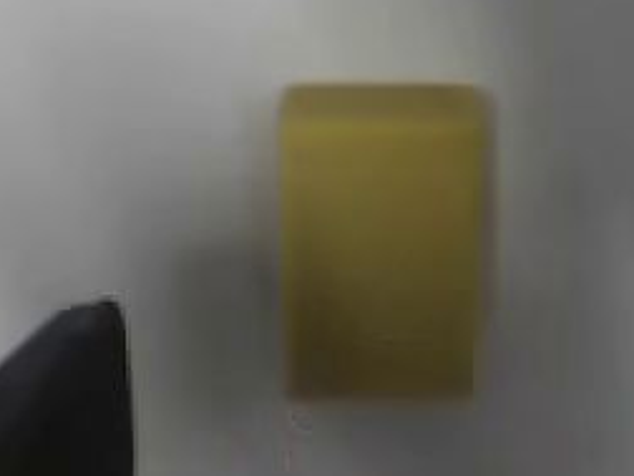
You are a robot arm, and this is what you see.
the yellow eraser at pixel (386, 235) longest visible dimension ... 34 mm
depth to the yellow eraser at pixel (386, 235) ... 129 mm
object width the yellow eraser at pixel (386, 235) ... 22 mm
